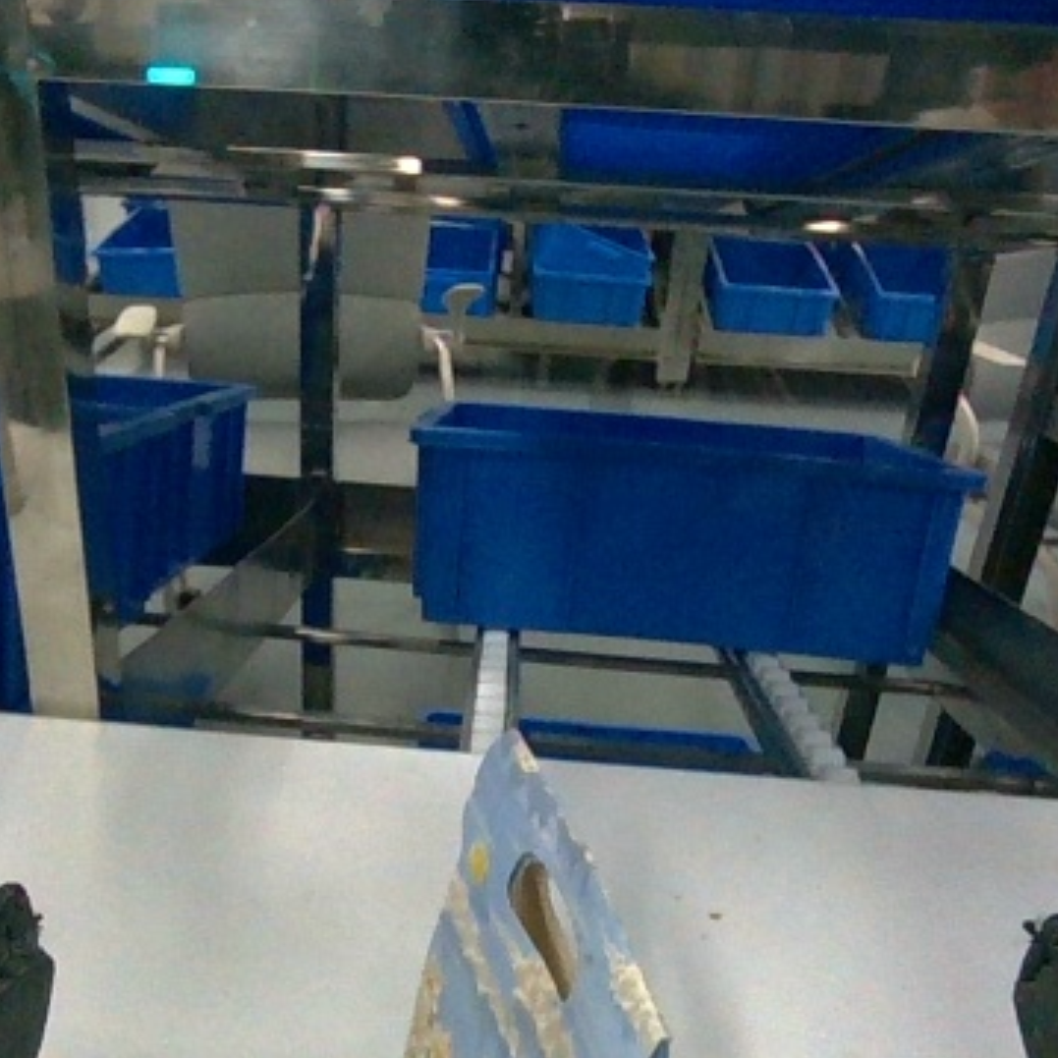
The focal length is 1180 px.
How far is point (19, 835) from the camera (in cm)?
55.5
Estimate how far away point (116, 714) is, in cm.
64.9
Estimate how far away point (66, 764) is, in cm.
60.2
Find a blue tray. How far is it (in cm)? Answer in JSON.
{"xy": [564, 520], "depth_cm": 98.5}
